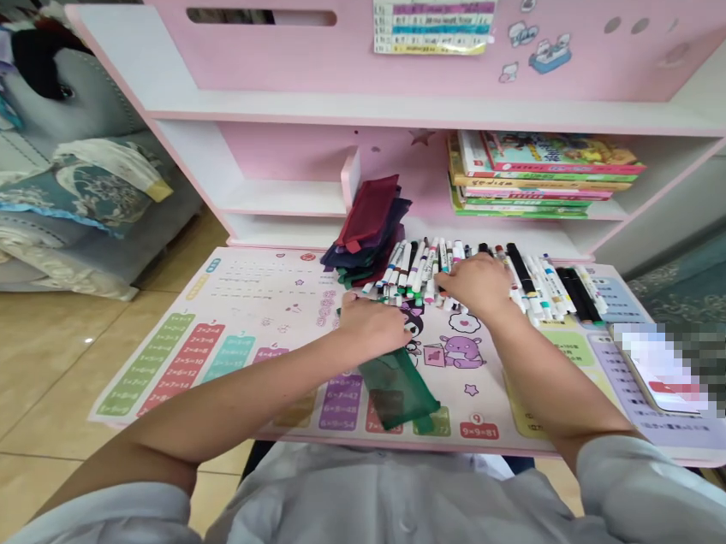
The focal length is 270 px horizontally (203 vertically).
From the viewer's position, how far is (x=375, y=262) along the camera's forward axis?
455 millimetres

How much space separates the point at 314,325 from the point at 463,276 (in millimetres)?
255

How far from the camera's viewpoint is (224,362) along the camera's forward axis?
0.385 m

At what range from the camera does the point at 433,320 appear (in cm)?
43.2

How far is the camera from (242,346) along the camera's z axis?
1.326ft

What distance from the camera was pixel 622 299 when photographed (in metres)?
0.450

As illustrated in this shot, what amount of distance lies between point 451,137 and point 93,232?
3.570 feet

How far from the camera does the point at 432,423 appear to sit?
0.320 meters

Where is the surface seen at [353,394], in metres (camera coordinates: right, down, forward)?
(-0.012, 0.221, 0.349)

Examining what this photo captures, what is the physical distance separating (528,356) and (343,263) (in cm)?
30.5

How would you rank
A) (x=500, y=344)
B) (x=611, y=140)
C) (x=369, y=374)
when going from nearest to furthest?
(x=500, y=344)
(x=369, y=374)
(x=611, y=140)

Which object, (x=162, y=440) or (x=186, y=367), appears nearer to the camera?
(x=162, y=440)

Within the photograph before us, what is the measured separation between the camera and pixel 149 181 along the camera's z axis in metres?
1.029

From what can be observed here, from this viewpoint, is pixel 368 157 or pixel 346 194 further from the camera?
pixel 368 157

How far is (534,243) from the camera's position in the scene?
21.73 inches

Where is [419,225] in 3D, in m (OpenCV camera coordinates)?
(0.136, -0.147, 0.634)

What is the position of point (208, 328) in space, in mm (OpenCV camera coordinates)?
(-240, 119, 426)

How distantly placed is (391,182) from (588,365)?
514mm

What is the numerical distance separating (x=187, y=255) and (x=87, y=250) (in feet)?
1.184

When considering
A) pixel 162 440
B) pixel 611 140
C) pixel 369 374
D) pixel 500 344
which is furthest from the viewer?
pixel 611 140

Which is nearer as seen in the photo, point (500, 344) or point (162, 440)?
point (162, 440)

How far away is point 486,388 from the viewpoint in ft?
1.133

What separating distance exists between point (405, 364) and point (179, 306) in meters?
0.388
